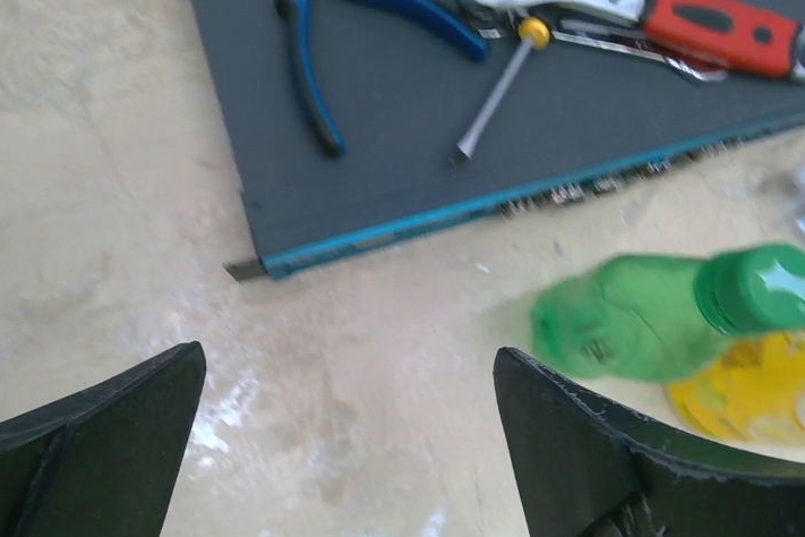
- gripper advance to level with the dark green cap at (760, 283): 2.1 cm
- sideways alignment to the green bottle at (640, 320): 11.9 cm to the right
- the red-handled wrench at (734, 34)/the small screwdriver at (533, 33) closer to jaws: the small screwdriver
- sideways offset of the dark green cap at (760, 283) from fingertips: 13.2 cm to the right
